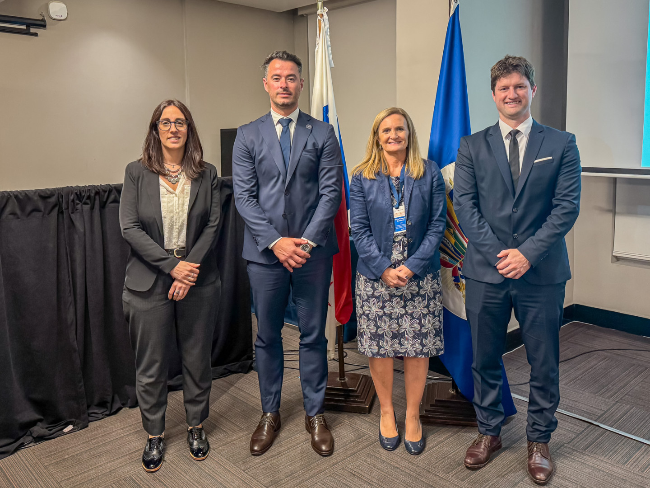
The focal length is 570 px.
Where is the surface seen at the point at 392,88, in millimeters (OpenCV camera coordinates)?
(686, -1569, 5720)

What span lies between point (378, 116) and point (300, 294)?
3.08ft

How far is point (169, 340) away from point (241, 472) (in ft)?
2.26

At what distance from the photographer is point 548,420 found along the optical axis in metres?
2.48

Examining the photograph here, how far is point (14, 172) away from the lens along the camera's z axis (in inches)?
191

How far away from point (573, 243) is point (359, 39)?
3106mm

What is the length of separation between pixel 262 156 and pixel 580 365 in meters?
2.50

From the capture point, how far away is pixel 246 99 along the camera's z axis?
6378mm

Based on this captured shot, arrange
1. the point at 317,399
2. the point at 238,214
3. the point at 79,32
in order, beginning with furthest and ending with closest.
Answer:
the point at 79,32 > the point at 238,214 > the point at 317,399

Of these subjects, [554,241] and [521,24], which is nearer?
[554,241]

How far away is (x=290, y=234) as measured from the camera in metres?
2.70

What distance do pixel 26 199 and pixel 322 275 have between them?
150cm

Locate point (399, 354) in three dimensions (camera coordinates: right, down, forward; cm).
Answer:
(35, 52, 267)

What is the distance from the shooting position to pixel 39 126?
4941mm

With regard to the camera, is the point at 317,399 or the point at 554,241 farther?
the point at 317,399

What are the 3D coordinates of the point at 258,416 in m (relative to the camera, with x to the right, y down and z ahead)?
(-0.36, 0.94, 3.11)

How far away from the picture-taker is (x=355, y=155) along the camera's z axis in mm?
6265

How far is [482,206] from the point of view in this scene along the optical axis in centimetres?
253

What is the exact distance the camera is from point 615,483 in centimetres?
237

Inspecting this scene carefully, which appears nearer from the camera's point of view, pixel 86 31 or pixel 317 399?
pixel 317 399

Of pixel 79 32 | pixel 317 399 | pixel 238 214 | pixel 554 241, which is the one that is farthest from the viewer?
pixel 79 32

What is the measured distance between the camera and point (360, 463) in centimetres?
261

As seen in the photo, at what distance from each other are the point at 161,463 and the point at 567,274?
203cm
